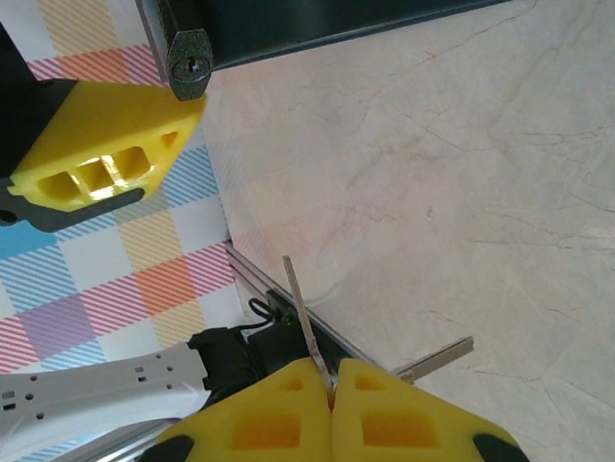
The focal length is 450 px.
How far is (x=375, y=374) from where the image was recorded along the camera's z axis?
83mm

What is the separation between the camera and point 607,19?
0.14 meters

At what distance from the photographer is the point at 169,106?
0.15 metres

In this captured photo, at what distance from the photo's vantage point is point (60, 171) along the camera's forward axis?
5.61 inches

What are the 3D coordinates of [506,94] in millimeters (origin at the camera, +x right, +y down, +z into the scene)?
(88, -60, 191)

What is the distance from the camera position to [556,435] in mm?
234

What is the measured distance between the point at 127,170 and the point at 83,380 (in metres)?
0.33

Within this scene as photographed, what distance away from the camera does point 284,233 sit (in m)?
0.51

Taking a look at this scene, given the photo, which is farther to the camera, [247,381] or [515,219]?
[247,381]

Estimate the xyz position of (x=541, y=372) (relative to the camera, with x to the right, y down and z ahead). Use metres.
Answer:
(0.122, 0.074, 0.229)

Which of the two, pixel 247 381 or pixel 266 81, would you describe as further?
pixel 247 381

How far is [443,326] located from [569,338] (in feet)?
0.31

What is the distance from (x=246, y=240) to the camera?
672 mm

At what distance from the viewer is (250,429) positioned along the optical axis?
0.237 feet

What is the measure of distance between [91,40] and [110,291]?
39.4 centimetres

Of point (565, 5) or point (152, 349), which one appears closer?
point (565, 5)

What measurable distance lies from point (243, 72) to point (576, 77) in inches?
14.06
